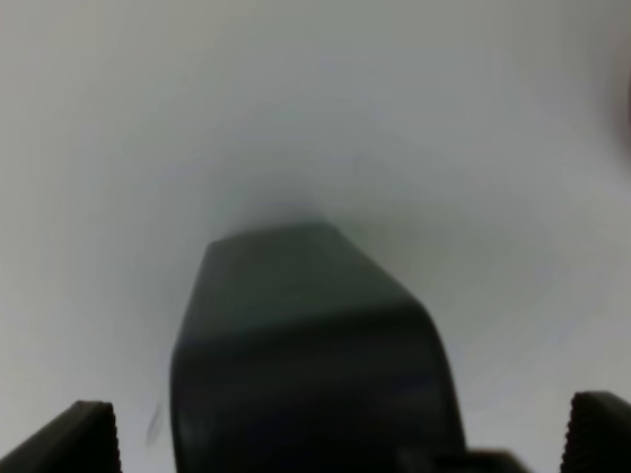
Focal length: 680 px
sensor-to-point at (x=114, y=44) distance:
15.4 centimeters
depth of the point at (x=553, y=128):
16.9 centimeters
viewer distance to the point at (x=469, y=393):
17.9 centimeters
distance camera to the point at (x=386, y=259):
17.0 centimeters
